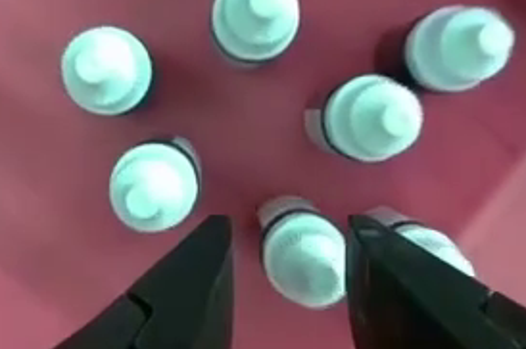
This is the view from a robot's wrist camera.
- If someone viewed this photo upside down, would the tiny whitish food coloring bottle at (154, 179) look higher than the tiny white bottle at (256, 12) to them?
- yes
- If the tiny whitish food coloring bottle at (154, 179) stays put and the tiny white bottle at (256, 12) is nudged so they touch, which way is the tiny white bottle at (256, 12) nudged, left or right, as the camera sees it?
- left
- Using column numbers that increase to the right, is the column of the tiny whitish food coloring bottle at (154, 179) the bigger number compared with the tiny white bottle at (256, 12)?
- no
